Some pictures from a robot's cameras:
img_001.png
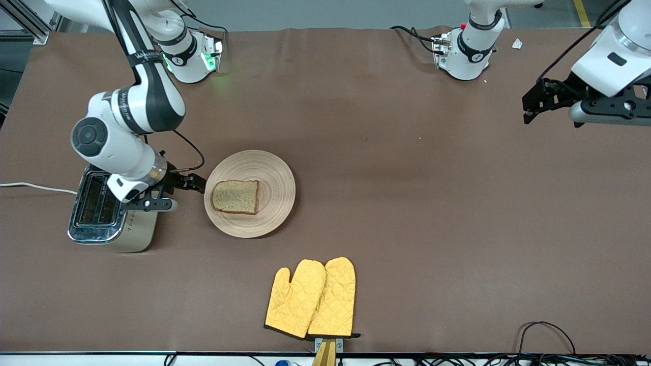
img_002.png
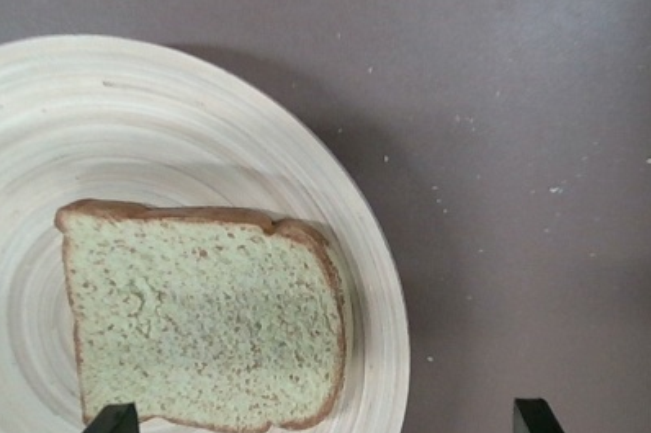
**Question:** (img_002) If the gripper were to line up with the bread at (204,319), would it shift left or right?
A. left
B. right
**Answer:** A. left

